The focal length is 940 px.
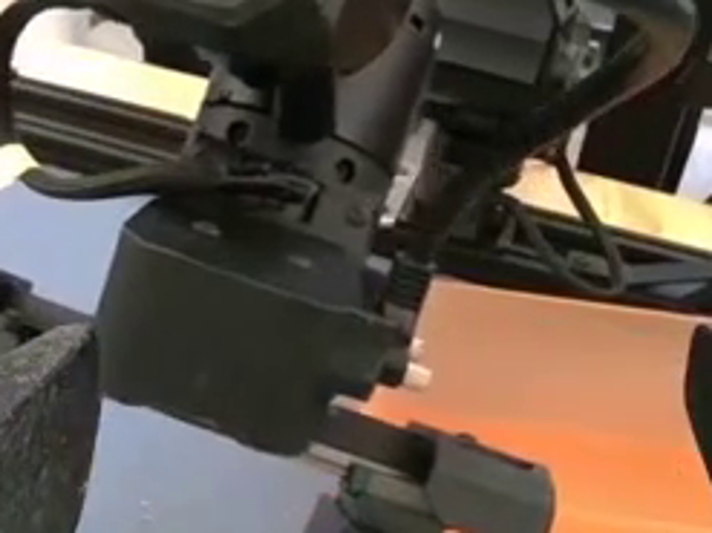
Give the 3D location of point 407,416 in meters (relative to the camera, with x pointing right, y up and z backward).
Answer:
(0.022, -0.065, -0.416)

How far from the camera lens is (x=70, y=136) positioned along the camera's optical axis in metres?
0.566

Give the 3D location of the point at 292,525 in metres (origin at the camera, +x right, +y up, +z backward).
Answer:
(-0.025, -0.100, -0.367)

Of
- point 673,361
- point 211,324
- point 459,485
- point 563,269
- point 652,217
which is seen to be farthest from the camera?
point 652,217

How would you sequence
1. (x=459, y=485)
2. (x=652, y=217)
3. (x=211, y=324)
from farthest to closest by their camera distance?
(x=652, y=217) → (x=459, y=485) → (x=211, y=324)

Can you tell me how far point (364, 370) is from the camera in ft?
0.587

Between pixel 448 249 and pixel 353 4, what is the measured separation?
1.241ft

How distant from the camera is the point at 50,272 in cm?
47.9

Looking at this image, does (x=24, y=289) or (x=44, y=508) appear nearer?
(x=44, y=508)

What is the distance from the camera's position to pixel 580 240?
21.88 inches

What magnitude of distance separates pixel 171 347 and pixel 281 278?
0.024 metres

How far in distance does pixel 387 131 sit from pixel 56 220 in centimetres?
35.3

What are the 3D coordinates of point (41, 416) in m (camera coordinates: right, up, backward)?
(-0.030, -0.014, -0.089)

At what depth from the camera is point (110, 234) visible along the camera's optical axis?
0.513 metres

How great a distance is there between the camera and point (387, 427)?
0.235 m

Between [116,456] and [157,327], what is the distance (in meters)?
0.227

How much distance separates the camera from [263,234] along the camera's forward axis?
190 millimetres

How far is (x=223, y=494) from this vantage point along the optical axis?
1.227 ft

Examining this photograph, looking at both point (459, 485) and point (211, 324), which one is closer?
point (211, 324)

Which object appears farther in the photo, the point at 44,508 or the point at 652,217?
the point at 652,217

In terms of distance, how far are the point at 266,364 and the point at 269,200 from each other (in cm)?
3.8

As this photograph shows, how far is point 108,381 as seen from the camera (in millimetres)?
176

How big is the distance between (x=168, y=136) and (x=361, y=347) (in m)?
0.437
